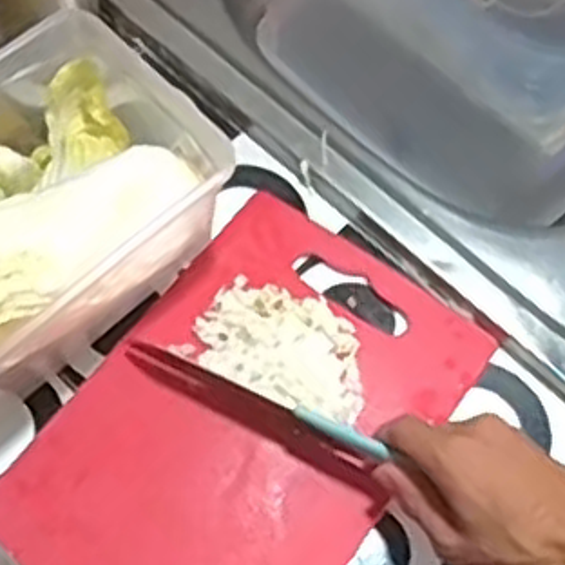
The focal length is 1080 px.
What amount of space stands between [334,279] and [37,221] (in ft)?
0.652

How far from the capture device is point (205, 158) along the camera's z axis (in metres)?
0.622

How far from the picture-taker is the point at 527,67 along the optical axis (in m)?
0.707

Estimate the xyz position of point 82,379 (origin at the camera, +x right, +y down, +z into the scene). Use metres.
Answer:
(-0.118, 0.057, 0.641)

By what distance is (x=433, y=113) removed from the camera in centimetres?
75.1

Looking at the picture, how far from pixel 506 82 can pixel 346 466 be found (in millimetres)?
274

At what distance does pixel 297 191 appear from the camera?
0.699 m

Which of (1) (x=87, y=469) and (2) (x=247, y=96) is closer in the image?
(1) (x=87, y=469)

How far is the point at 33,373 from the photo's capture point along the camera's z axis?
25.07 inches

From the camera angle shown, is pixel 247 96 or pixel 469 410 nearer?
pixel 469 410

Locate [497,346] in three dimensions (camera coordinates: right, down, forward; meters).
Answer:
(0.129, 0.038, 0.645)

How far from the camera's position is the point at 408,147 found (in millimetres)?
792

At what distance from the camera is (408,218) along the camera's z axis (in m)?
0.669

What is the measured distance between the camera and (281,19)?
79.9 cm

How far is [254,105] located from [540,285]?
0.219m

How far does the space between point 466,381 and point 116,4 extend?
1.162 ft

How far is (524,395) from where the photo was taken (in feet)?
2.097

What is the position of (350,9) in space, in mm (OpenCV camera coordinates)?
(46, -185, 723)

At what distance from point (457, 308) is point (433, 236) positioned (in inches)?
1.83

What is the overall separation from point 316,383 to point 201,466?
0.079 meters
